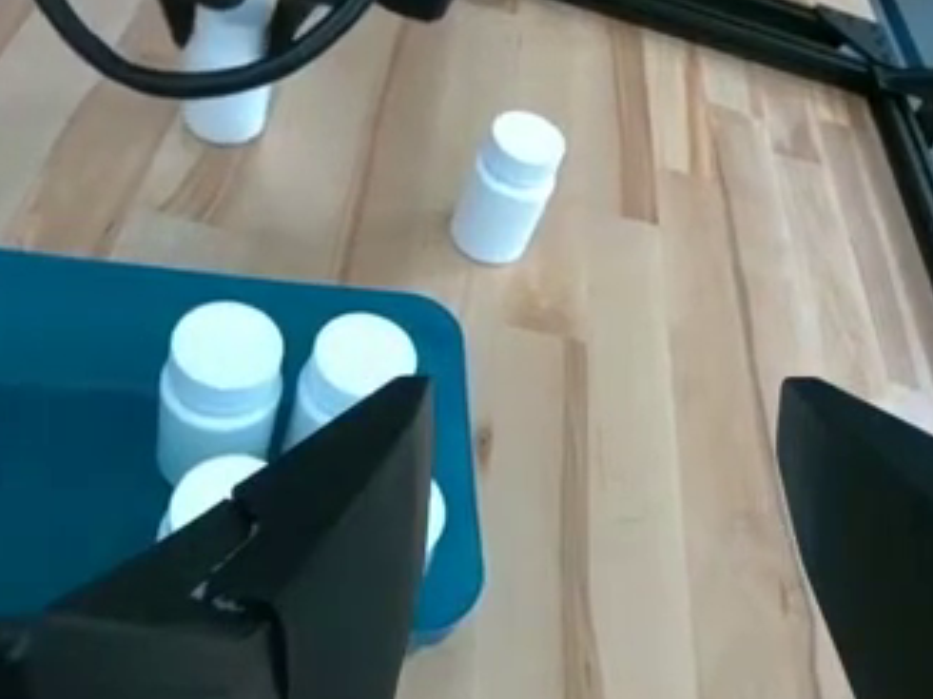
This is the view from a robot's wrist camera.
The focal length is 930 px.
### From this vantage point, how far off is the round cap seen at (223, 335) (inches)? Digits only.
12.1

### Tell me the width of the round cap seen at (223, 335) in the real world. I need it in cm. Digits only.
3.5

